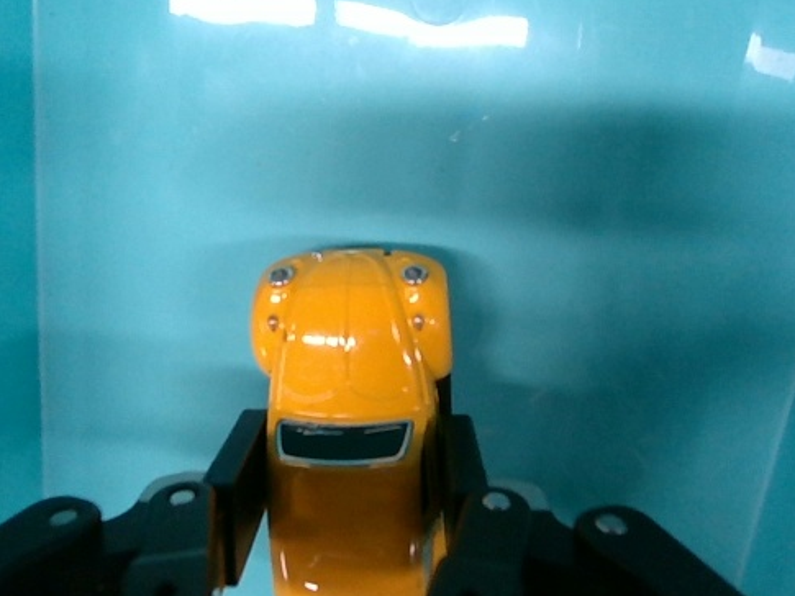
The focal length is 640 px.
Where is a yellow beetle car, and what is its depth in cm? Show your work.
Pixel: (351, 326)
Edges: (268, 433), (435, 433)
Span in the image = 435 - 268 = 167 px
Physical span ~ 3.7 cm
Depth = focal length * physical span / span in the image = 640 * 3.7 / 167 = 14.2 cm
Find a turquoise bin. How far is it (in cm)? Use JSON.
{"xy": [599, 69], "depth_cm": 16.2}
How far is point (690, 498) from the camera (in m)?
0.183
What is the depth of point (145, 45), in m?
0.174
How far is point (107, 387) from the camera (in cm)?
19.9
